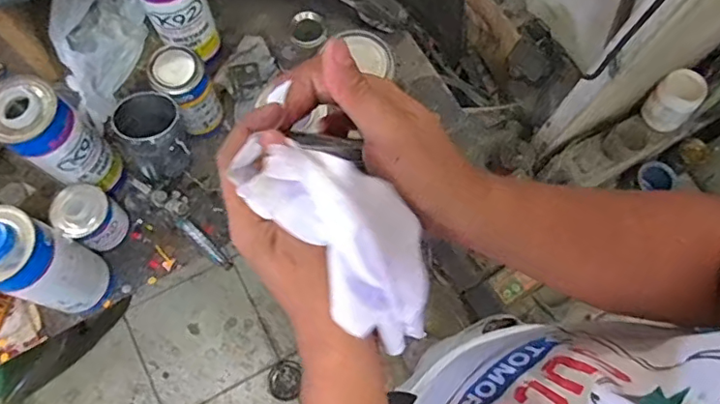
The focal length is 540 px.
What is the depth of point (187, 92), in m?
0.720
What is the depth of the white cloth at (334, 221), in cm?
27.3
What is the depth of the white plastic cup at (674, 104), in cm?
133.7
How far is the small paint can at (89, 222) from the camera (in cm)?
71.2
